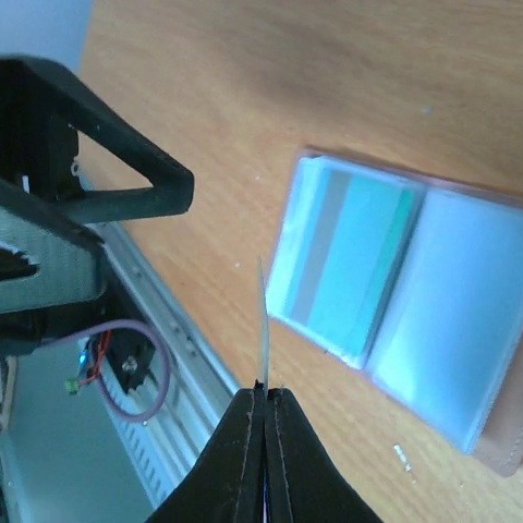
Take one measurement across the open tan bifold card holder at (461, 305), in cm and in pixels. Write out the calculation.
Physical span ≈ 10.0 cm
Edges: (420, 417), (478, 188)
Apparent span = sqrt((478 - 420)^2 + (417 - 188)^2) = 236 px
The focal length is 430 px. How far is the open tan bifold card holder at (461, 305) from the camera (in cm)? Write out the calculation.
Distance from the camera = focal length * physical span / apparent span = 430 * 10.0 / 236 = 18.2 cm
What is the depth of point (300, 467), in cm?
6.0
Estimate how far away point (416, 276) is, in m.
0.19
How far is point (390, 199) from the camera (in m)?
0.20
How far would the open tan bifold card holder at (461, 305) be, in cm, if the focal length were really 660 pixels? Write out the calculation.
Distance from the camera = focal length * physical span / apparent span = 660 * 10.0 / 236 = 28.0 cm
